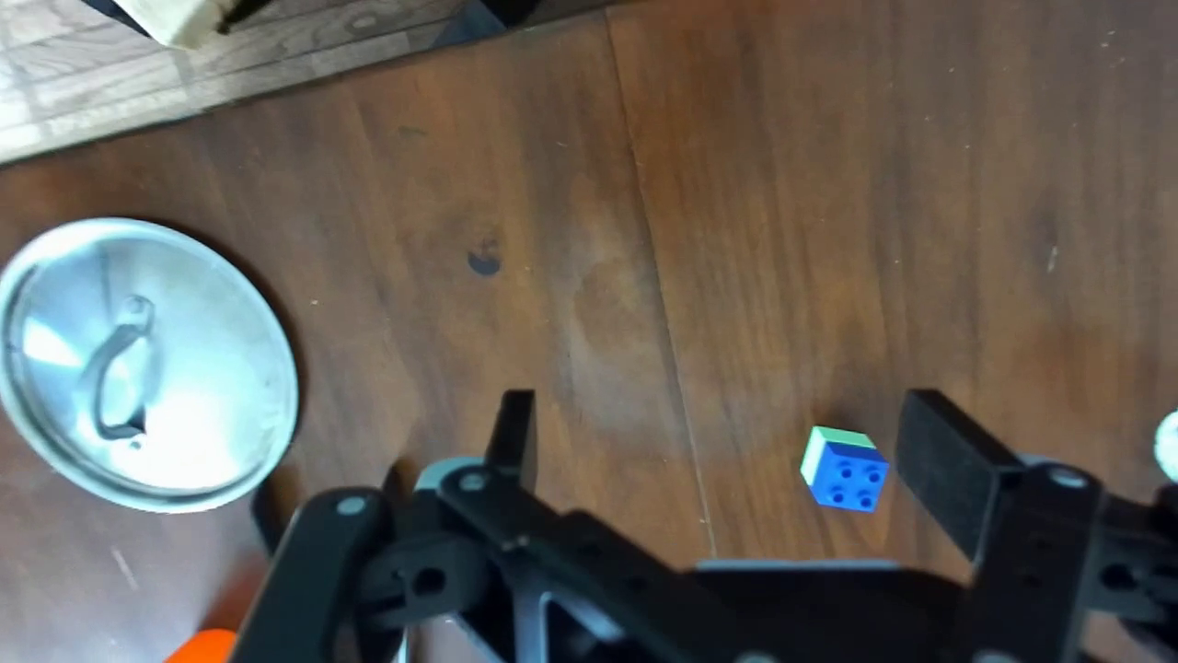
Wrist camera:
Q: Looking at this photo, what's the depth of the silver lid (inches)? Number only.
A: 16.7
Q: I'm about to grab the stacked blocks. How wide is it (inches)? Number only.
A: 2.0
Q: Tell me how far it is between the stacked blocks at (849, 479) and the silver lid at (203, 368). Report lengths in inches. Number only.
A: 15.5
